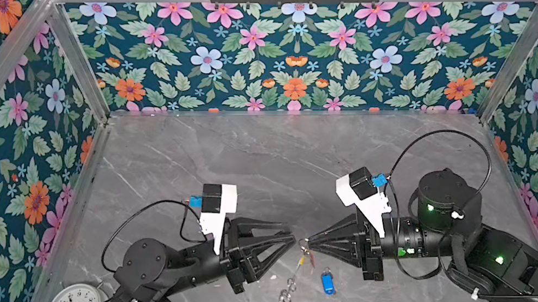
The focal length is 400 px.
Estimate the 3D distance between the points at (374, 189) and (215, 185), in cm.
21.2
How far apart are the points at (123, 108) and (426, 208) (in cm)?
103.4
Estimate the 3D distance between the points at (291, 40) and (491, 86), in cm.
61.9
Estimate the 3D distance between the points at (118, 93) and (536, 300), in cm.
113.4
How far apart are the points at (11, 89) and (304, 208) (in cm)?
71.9
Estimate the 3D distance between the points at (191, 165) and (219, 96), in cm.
23.8
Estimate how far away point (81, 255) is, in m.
0.95
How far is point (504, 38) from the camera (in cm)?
107.2
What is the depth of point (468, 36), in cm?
106.5
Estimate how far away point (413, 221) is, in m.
0.54
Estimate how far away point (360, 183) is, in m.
0.51
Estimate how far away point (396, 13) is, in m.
1.01
